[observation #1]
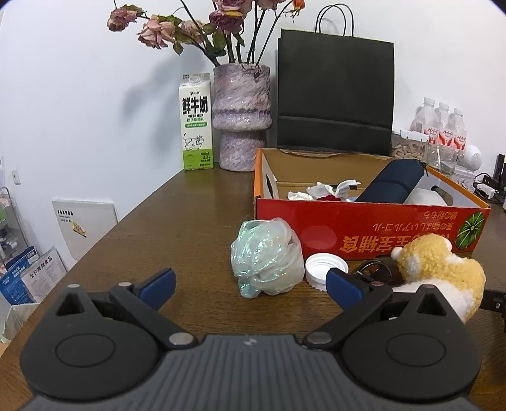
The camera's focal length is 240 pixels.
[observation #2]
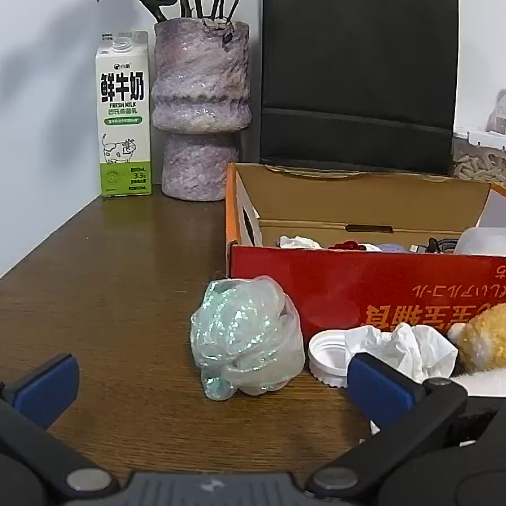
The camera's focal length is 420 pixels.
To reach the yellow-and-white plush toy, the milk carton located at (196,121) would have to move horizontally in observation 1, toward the right.
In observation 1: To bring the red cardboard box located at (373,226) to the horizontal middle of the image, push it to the left.
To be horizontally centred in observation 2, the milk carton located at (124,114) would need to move right.
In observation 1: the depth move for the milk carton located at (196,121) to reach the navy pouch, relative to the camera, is closer
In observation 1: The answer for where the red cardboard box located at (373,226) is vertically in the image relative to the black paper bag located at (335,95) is down.
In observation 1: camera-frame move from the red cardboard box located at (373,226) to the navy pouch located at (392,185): 6.8 cm to the right, 5.1 cm up and 6.2 cm forward
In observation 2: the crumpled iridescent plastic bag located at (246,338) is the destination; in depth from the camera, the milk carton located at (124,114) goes closer
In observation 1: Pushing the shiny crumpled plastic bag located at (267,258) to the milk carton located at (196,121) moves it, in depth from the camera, farther
